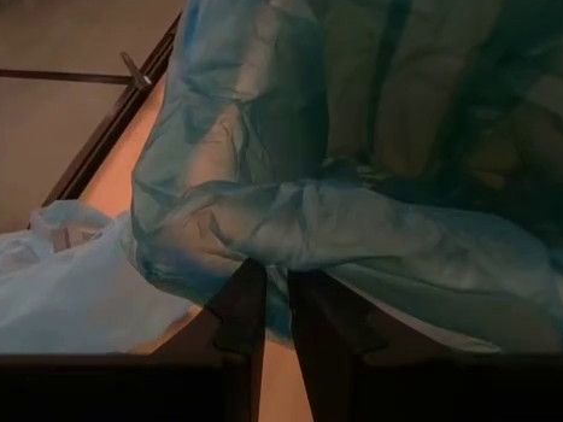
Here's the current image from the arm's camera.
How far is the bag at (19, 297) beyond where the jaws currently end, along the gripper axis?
around 142 mm
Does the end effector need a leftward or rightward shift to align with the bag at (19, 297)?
left
